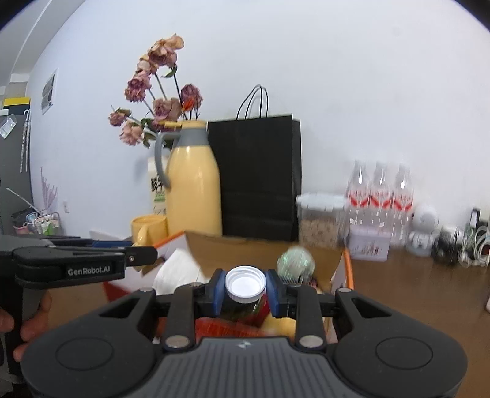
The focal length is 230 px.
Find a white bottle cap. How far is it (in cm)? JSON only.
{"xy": [245, 286], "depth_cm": 12.8}
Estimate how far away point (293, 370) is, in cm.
4.4
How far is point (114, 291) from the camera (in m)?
0.261
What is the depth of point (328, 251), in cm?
37.2
